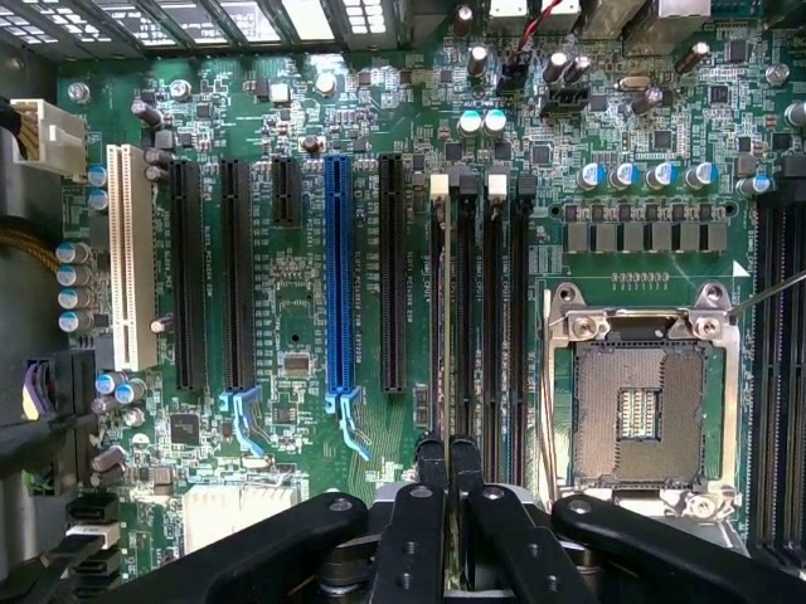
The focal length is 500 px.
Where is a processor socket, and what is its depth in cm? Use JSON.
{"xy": [641, 408], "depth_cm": 19.3}
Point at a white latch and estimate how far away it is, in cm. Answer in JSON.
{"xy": [440, 185], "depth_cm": 17.5}
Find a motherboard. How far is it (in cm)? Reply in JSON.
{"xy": [289, 316], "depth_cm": 19.9}
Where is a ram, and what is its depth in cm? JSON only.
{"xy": [442, 316], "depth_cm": 19.4}
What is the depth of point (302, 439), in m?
0.202
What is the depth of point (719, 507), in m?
0.191
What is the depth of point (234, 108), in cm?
19.6
